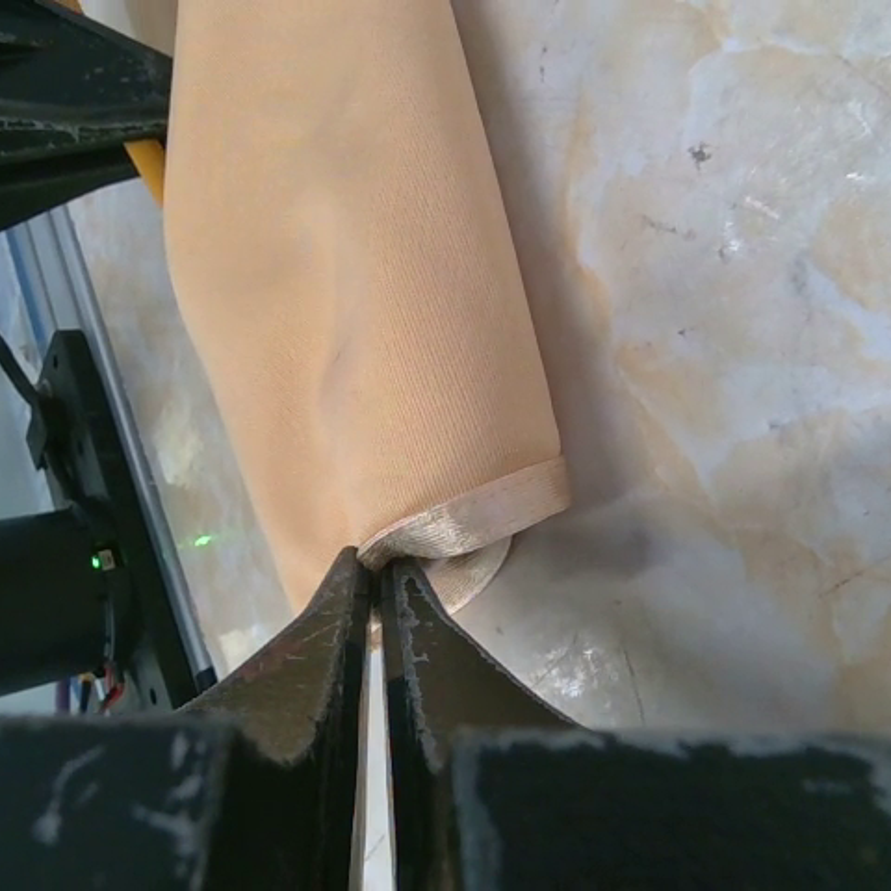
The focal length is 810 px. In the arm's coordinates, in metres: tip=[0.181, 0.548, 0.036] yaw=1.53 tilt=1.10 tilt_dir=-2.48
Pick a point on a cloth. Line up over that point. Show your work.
Cloth: at (338, 231)
Spot straight below the gripper: (450, 547)
Offset right in the picture ≈ -0.002 m
Offset up in the picture ≈ 0.059 m
Picture right, in the arm's axes = (cos(yaw), sin(yaw)) = (cos(1.53), sin(1.53)) = (0.041, 0.999)
Picture up, in the arm's axes = (-sin(yaw), cos(yaw)) = (-0.999, 0.041)
Move = offset right × picture right + offset up × picture up = -0.002 × (0.041, 0.999) + 0.059 × (-0.999, 0.041) = (-0.059, 0.000) m
Target = tip + move = (0.181, 0.548) + (-0.059, 0.000) = (0.122, 0.548) m
Distance to move = √((-0.059)² + 0.000²) = 0.059 m
Lined up before the move (within 0.02 m)? 0.059 ≥ 0.02, so no
